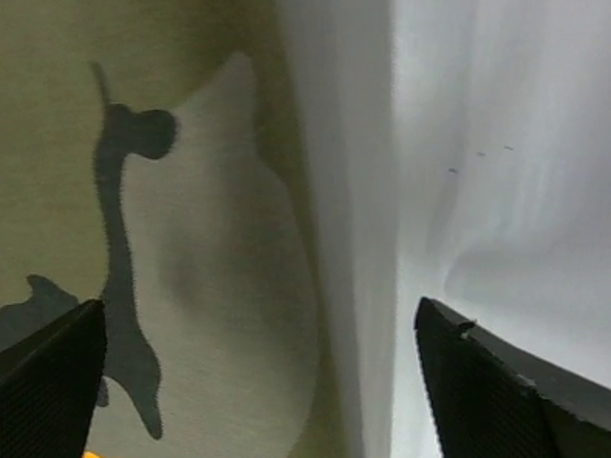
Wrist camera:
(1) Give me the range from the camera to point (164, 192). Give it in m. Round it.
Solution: The estimated depth of point (164, 192) from the camera is 0.15 metres.
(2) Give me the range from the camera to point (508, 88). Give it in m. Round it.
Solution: The estimated depth of point (508, 88) from the camera is 0.14 metres.
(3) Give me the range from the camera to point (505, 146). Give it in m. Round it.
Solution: The estimated depth of point (505, 146) from the camera is 0.14 metres.
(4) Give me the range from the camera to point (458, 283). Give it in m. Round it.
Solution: The estimated depth of point (458, 283) from the camera is 0.16 metres.
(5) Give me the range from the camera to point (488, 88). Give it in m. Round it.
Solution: The estimated depth of point (488, 88) from the camera is 0.14 metres.
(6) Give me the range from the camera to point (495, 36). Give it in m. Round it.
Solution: The estimated depth of point (495, 36) from the camera is 0.13 metres.
